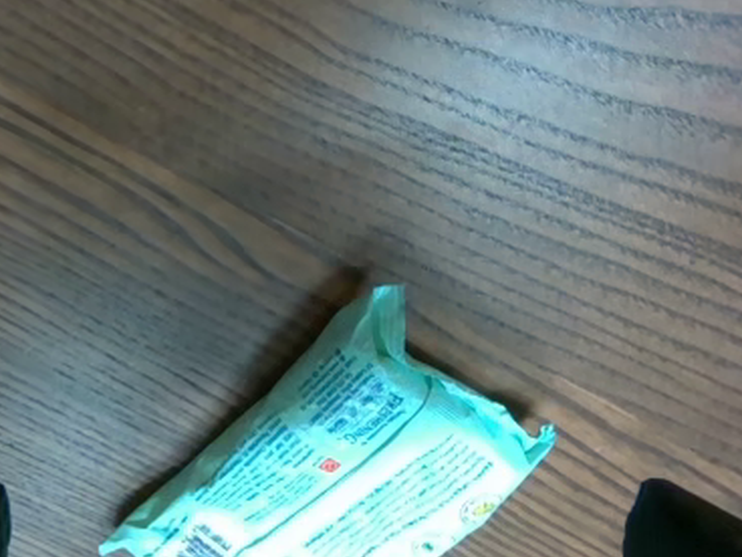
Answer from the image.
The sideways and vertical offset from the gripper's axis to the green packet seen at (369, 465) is 0.7 in to the right and 2.1 in down.
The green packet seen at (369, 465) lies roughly 3.5 in from the fingertips.
